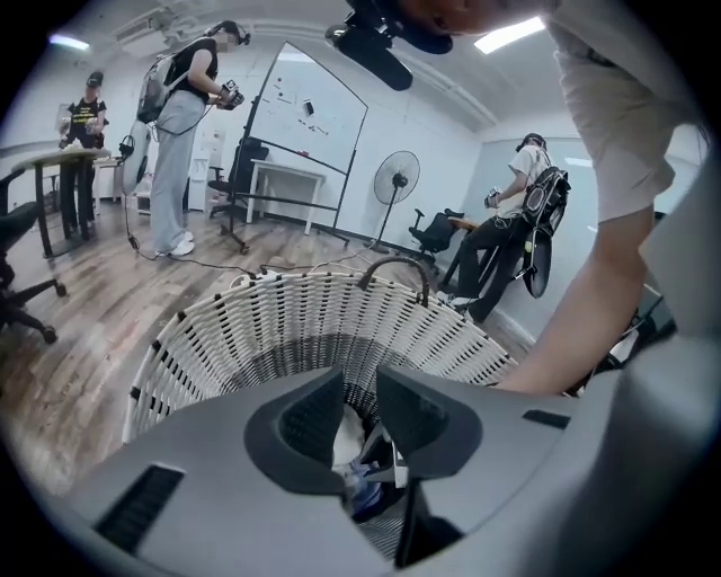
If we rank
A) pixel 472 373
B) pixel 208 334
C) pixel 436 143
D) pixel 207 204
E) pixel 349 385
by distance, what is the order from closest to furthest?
pixel 208 334 → pixel 472 373 → pixel 349 385 → pixel 207 204 → pixel 436 143

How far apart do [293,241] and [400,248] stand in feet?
6.53

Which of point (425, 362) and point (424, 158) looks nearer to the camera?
point (425, 362)

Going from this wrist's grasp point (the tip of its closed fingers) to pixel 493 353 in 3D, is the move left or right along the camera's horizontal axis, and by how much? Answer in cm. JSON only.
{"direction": "right", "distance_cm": 19.6}

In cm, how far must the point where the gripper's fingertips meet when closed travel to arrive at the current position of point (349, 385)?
36.2

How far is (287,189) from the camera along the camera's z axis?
7.279 ft

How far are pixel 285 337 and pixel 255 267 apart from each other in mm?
919

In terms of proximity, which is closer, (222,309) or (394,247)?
(222,309)

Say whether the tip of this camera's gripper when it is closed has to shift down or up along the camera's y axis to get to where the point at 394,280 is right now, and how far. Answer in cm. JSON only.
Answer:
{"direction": "up", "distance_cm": 11.3}

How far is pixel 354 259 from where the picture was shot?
1.74 metres

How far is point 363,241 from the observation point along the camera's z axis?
2.72m

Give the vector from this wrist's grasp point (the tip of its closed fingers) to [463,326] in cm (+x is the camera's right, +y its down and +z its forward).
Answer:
(15.8, 1.0, 13.2)

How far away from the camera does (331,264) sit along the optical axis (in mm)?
1429

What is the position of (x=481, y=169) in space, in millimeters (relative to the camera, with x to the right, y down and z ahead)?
(2066, -1971, 2162)

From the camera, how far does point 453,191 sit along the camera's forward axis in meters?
2.61

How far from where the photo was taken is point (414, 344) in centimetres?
30.9

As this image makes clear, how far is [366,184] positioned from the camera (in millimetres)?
2400

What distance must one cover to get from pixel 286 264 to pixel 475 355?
1.23 meters

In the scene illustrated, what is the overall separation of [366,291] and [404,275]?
1571 millimetres

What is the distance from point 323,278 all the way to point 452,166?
3430mm

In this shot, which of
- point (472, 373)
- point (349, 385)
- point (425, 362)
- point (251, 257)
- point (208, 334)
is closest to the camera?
point (208, 334)

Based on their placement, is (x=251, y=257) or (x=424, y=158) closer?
(x=251, y=257)

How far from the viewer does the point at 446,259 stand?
288.9 centimetres

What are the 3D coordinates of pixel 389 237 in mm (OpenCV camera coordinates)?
(533, -866, 2901)

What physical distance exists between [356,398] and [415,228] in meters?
2.62

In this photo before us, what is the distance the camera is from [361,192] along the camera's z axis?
2.45 m

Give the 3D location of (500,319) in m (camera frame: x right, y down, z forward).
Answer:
(1.620, 0.380, 1.598)
